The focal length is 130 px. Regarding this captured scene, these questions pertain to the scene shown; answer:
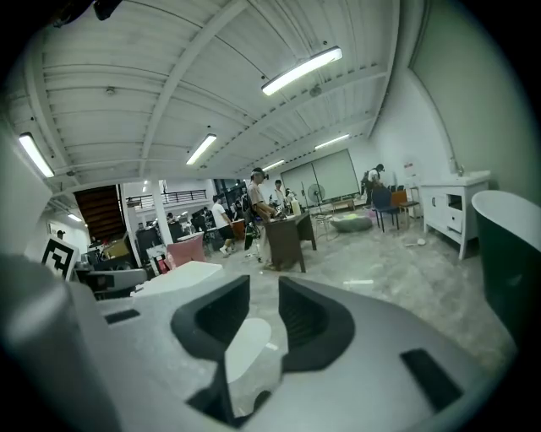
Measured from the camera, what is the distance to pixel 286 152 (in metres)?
4.277

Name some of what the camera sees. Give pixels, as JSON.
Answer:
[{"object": "mat", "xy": [246, 353]}]

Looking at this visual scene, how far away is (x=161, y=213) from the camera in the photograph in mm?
2936

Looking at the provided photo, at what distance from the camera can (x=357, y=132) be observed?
3.541 meters

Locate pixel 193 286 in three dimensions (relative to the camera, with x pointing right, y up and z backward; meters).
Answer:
(-0.522, -0.533, -0.814)

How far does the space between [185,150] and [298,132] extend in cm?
319.2

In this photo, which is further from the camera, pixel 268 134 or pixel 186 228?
pixel 186 228

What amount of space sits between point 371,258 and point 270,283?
1336mm

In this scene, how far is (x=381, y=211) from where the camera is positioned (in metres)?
1.885

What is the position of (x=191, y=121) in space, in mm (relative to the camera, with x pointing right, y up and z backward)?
(-1304, 1718, -1834)

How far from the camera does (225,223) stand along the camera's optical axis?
10.527 ft

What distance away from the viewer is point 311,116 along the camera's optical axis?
2.629 metres

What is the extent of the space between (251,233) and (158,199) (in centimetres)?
291.2

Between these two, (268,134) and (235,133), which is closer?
(235,133)

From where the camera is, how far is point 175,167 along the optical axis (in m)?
3.312

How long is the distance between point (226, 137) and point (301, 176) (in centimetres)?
329.1

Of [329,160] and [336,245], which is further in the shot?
[329,160]

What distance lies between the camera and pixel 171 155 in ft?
8.727
